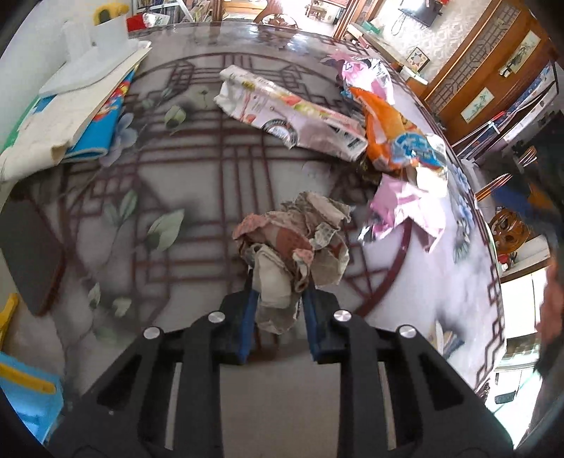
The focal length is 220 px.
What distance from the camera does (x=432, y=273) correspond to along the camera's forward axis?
20.3 cm

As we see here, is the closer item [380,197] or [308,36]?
[380,197]

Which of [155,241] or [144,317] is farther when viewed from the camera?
[155,241]

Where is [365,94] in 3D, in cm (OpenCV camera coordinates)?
(9.6, -14.2, 19.9)

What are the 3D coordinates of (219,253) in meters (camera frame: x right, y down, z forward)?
(-0.046, 0.025, 0.161)

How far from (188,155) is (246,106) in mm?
79

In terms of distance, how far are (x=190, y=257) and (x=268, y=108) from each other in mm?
153

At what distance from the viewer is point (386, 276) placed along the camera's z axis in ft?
0.614

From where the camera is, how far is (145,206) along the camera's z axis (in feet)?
0.521

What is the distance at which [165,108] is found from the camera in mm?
204

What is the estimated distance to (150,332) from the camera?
2.38 inches

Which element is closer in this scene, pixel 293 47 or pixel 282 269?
pixel 282 269

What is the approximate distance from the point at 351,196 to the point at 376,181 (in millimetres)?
34

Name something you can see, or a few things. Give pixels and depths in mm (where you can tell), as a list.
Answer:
- orange snack bag (391,137): 179 mm
- marble table (197,197): 173 mm
- pink foil bag (405,208): 182 mm
- blue pack (98,136)
- long pink-white wrapper (293,116): 187 mm

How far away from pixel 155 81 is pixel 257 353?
13.58 inches

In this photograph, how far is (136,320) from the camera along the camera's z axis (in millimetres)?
124

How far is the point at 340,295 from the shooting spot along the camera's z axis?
0.170 meters

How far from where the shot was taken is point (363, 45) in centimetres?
219.5
